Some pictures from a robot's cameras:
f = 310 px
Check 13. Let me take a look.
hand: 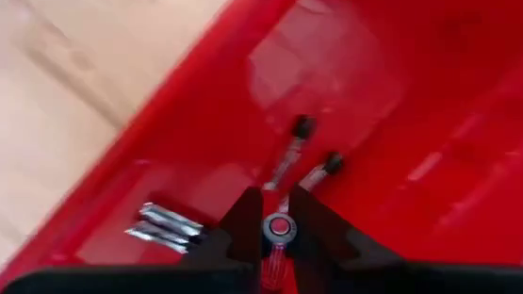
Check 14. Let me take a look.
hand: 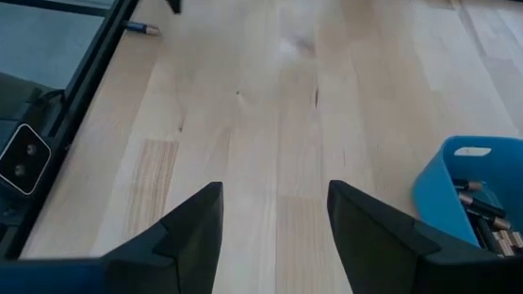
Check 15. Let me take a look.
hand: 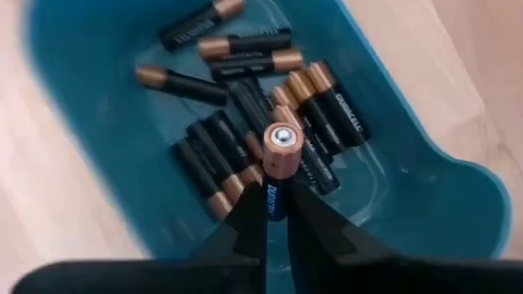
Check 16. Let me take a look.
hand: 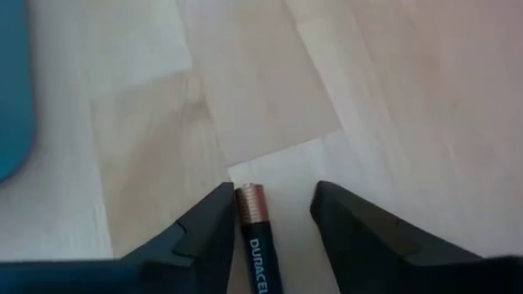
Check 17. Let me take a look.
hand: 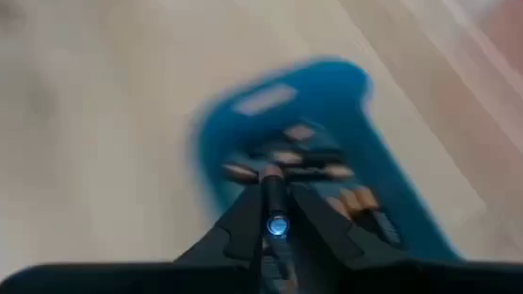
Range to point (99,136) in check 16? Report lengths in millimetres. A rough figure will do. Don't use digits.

Ninety-nine millimetres.

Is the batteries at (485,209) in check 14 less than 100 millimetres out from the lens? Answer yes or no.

No.

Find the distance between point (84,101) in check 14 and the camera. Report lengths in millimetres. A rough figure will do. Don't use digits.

Three hundred two millimetres.

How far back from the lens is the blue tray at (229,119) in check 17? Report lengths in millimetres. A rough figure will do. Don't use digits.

One hundred sixty-nine millimetres.

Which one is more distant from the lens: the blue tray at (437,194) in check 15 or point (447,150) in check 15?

Point (447,150) in check 15.

